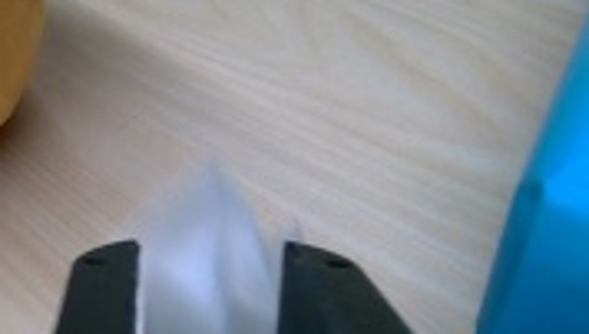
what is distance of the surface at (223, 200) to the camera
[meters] Roughly 0.195m from the viewpoint.
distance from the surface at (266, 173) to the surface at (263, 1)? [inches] 2.8in or so.
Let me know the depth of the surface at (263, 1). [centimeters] It's roughly 24.8cm from the lens.
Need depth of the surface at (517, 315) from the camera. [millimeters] The depth is 140mm.
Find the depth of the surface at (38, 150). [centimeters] About 21.1cm from the camera.
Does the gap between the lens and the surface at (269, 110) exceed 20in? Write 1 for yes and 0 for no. 0
